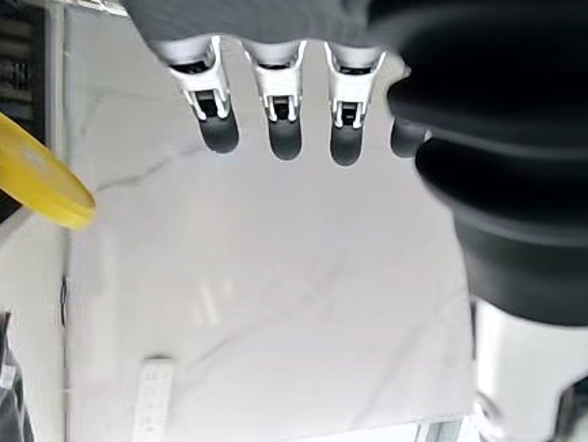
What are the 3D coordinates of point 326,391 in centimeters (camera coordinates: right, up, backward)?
(8.3, -44.3, -106.7)

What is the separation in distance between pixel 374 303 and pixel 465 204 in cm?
101.0

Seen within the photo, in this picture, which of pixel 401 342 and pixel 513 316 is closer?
pixel 513 316

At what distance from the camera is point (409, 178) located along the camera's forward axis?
0.96m

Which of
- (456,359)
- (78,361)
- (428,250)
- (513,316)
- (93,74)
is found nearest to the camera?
(513,316)

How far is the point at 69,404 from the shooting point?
912mm

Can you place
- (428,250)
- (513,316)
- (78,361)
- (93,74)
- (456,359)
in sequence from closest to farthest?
(513,316) < (93,74) < (78,361) < (428,250) < (456,359)

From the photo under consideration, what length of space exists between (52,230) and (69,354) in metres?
0.28

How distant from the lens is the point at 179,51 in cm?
11.3

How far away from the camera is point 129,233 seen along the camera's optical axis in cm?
85.5

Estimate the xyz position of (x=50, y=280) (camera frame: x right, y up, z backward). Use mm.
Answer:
(-401, -102, -761)

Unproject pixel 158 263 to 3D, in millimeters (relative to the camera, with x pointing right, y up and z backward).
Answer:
(-269, -86, -884)

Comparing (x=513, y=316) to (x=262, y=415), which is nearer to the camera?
(x=513, y=316)

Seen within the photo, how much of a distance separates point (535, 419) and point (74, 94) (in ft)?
2.78

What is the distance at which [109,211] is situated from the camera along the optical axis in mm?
836

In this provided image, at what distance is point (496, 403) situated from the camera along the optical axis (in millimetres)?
83

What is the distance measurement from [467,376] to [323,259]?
628 millimetres

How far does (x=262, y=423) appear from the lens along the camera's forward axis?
104.9cm

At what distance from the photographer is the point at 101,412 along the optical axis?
0.94m

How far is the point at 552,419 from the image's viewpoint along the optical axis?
7.6cm

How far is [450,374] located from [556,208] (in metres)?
1.27

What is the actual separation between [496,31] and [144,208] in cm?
85.9

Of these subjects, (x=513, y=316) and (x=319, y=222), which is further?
(x=319, y=222)
